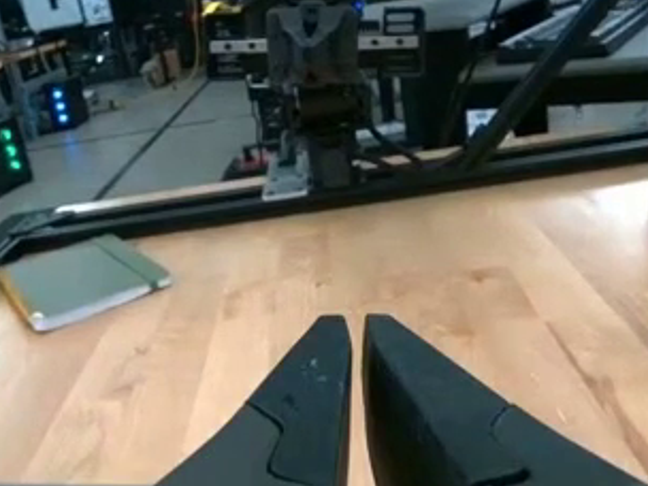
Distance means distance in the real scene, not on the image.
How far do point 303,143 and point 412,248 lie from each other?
201mm

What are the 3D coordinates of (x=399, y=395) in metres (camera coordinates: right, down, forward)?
(0.009, 0.018, 0.082)

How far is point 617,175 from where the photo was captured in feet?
2.377

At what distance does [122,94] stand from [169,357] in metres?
5.599

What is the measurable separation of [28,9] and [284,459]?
599.2cm

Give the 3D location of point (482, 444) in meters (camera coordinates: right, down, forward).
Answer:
(0.015, 0.019, 0.066)

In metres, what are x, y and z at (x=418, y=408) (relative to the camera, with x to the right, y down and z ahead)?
(0.010, 0.018, 0.075)

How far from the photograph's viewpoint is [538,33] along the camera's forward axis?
1.099 metres

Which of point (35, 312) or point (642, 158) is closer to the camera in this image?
point (35, 312)

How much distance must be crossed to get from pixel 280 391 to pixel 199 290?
0.545 meters

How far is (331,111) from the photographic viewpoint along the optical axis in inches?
28.71

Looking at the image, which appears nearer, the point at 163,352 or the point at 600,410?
the point at 600,410

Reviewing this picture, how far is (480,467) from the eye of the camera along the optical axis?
0.204ft

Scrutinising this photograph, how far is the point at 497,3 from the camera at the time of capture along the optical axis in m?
1.073

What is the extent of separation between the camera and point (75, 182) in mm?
4378

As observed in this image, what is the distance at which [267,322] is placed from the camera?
534mm

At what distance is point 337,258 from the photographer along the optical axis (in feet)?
2.077

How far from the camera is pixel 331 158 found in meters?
0.759

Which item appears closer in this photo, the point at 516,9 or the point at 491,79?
the point at 491,79

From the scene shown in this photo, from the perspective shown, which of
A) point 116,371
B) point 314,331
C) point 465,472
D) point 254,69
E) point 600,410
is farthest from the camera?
point 254,69

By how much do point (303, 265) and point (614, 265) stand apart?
0.257 meters

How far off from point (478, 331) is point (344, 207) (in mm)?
312

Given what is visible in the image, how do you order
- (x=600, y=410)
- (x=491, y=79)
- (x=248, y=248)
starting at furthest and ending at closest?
(x=491, y=79) → (x=248, y=248) → (x=600, y=410)
